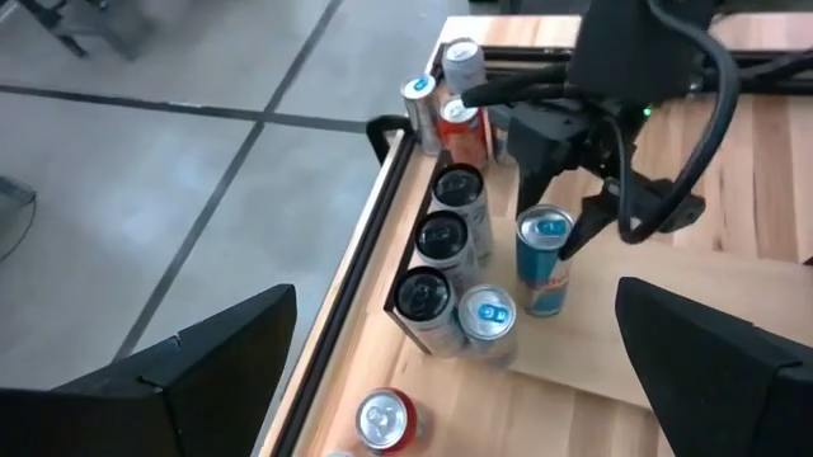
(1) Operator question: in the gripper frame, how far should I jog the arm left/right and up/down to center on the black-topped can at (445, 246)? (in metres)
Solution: Move the gripper 0.024 m right and 0.095 m down.
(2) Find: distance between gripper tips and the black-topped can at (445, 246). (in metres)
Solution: The gap is 0.291 m.
